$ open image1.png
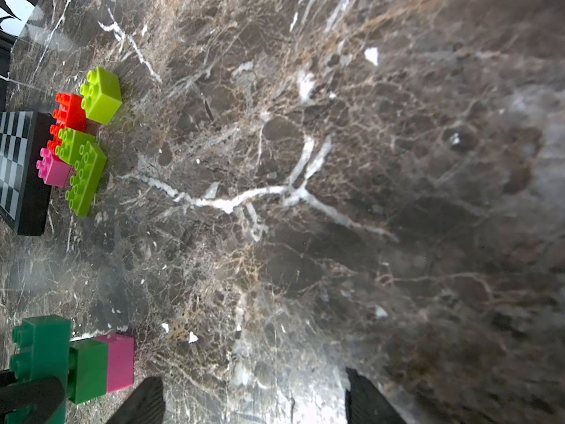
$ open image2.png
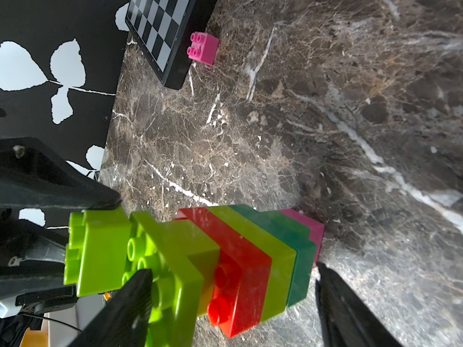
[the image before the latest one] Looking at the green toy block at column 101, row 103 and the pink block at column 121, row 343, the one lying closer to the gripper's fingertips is the pink block.
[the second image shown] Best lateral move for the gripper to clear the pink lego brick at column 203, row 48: right.
